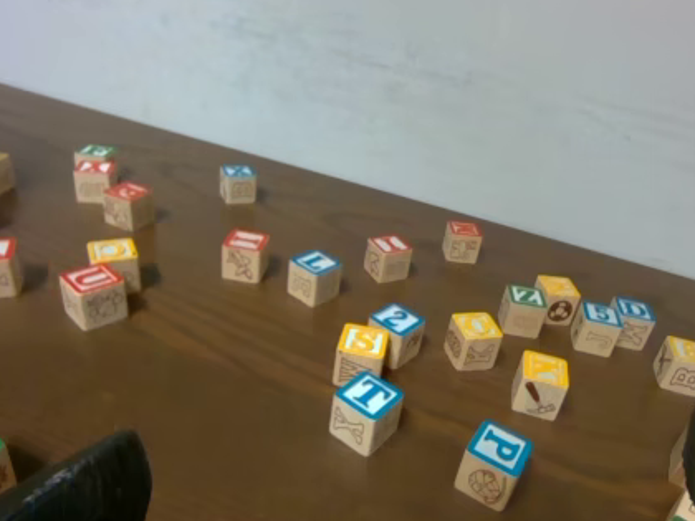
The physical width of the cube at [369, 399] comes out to 4.2cm.
